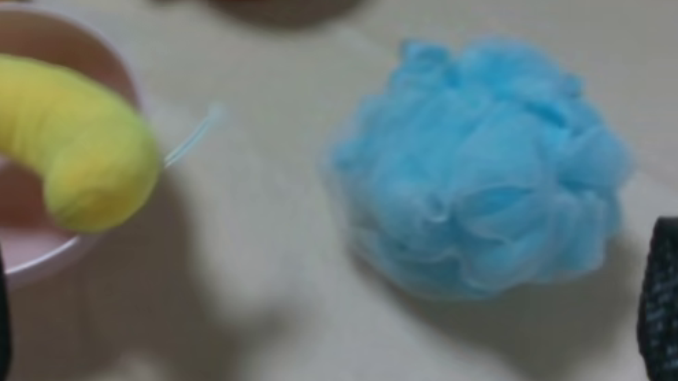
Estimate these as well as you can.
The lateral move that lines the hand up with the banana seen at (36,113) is 4.6 inches to the left.
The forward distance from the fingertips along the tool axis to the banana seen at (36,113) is 10.0 inches.
